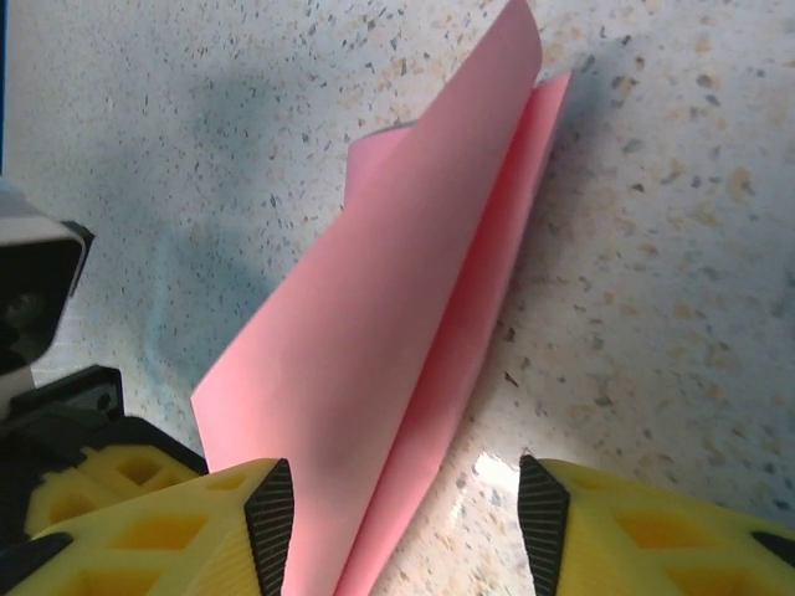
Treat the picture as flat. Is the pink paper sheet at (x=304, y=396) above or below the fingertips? above
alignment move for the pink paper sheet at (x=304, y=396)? 21mm left, then 11mm up
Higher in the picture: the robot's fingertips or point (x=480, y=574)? the robot's fingertips
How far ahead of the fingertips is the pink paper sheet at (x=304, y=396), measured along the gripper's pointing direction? approximately 12mm
